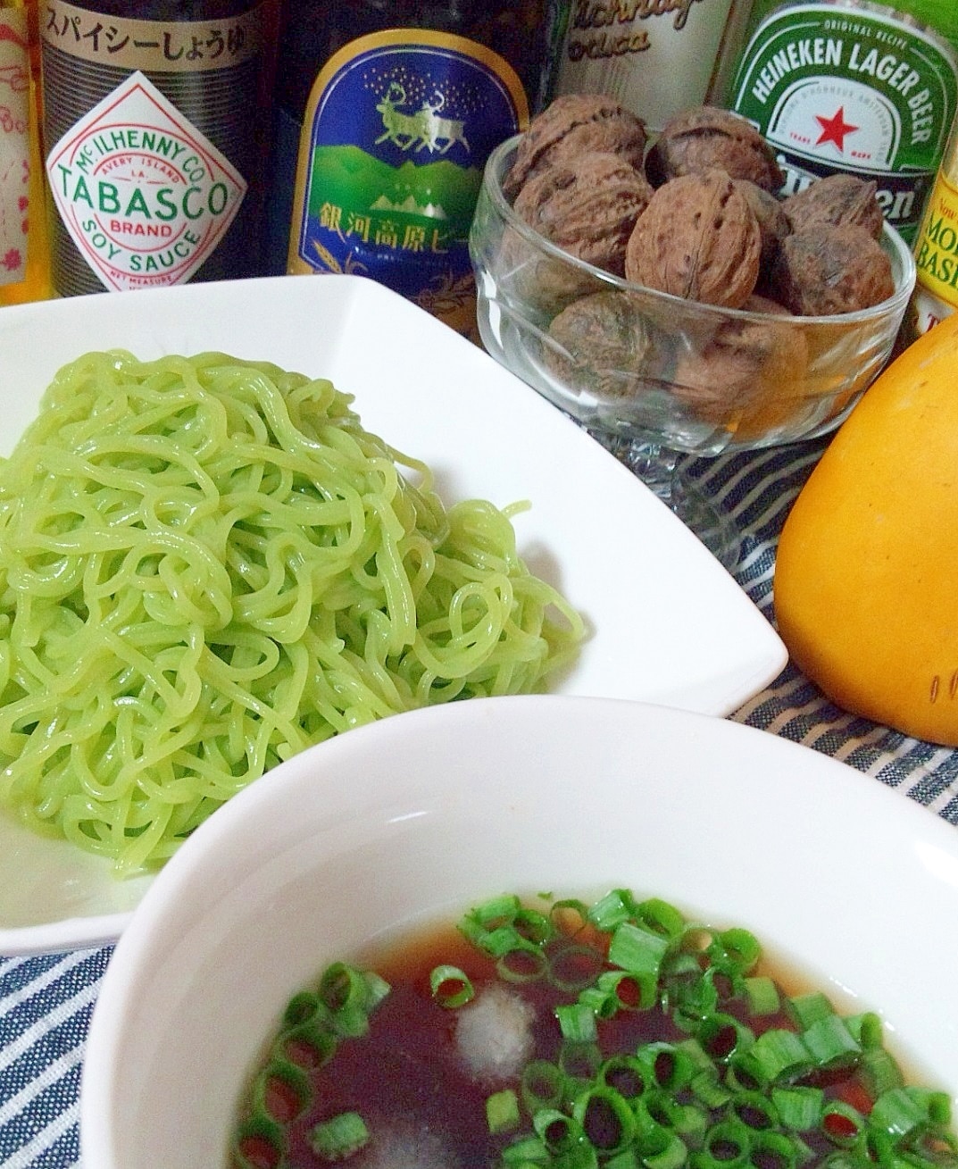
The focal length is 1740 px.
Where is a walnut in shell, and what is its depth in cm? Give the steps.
Position in the image: (576, 137)
Opposite edges: (513, 160), (640, 118)
Span in the image = √((640 − 513)² + (160 − 118)²) = 134 px
Real span ≈ 3.2 cm
Distance = focal length × real span / span in the image = 1740 × 3.2 / 134 = 41.6 cm
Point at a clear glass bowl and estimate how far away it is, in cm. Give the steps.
Position in the image: (666, 345)
Opposite edges: (480, 299), (862, 390)
Span in the image = √((862 − 480)² + (390 − 299)²) = 393 px
Real span ≈ 9.1 cm
Distance = focal length × real span / span in the image = 1740 × 9.1 / 393 = 40.3 cm
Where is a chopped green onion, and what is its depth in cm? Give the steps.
Position in the image: (773, 1058)
Opposite edges: (735, 1070), (807, 1048)
Span in the image = √((807 − 735)² + (1070 − 1048)²) = 75 px
Real span ≈ 1.3 cm
Distance = focal length × real span / span in the image = 1740 × 1.3 / 75 = 30.2 cm
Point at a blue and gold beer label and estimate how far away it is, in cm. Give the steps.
Position in the image: (402, 162)
Opposite edges: (377, 279), (432, 31)
Span in the image = √((432 − 377)² + (279 − 31)²) = 254 px
Real span ≈ 6.3 cm
Distance = focal length × real span / span in the image = 1740 × 6.3 / 254 = 43.2 cm
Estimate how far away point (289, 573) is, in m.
0.36
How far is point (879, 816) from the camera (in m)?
0.29
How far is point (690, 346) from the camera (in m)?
0.39
